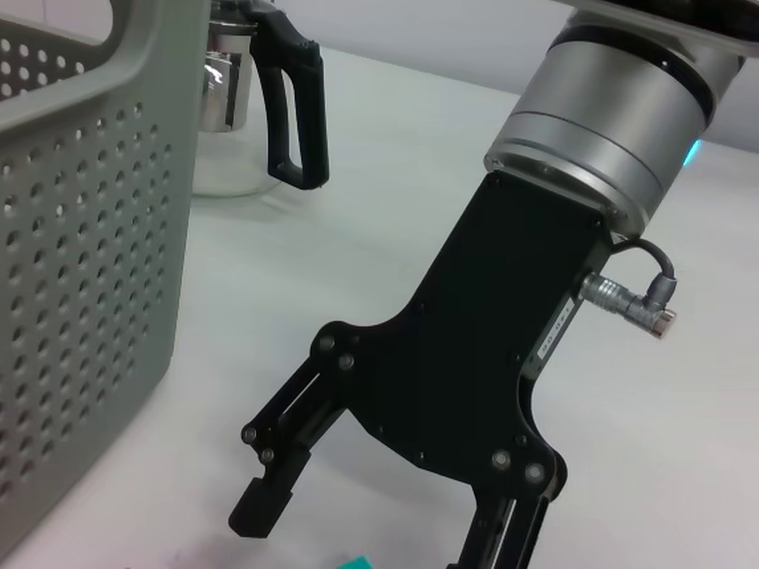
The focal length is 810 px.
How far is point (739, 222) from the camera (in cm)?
62.9
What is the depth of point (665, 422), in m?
0.389
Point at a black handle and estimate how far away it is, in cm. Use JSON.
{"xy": [279, 51], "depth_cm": 47.6}
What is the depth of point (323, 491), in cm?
31.6
